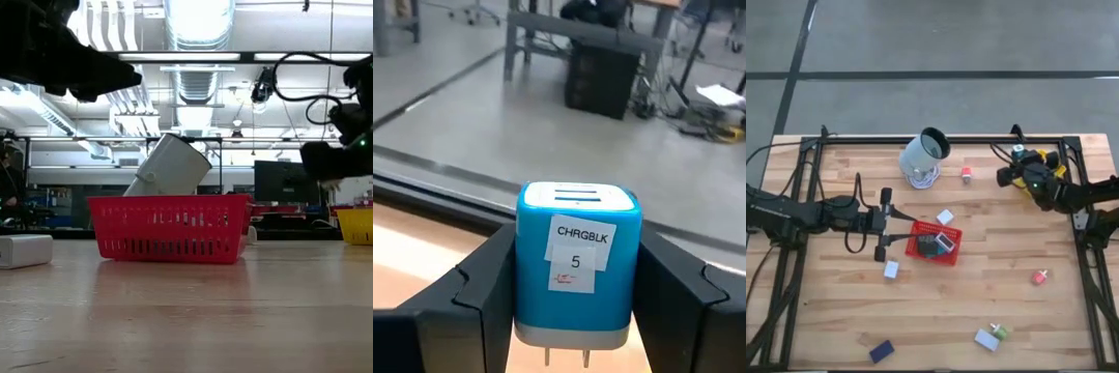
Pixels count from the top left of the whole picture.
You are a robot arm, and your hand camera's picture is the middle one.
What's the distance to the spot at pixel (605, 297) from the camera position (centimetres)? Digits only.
8.9
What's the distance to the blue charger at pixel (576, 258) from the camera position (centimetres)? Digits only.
8.7
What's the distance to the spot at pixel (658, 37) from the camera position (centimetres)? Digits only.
248.0
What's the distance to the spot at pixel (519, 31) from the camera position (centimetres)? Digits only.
300.3
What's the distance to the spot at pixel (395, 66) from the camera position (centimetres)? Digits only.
282.5
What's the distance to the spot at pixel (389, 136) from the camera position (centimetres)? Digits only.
195.7
